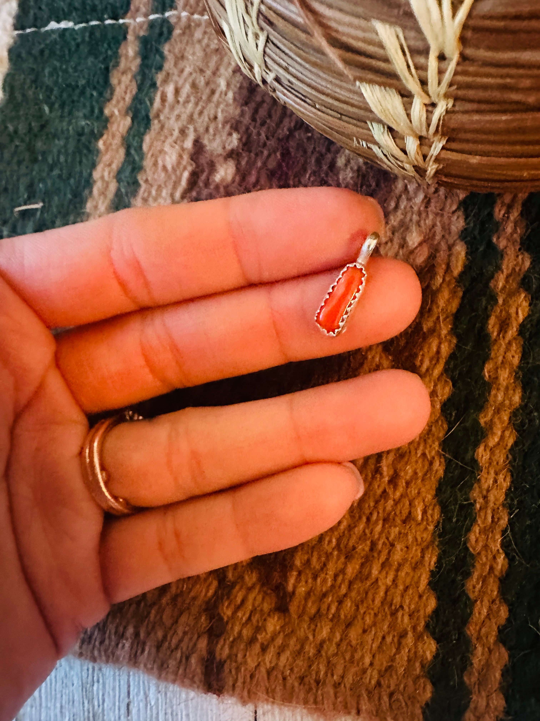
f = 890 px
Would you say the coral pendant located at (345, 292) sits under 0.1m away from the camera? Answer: no
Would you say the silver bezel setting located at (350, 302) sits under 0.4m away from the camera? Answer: yes
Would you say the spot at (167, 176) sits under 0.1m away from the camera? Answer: no
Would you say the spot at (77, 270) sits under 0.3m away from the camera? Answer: yes
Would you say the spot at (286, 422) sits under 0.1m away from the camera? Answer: no
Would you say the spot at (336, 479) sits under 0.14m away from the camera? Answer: no
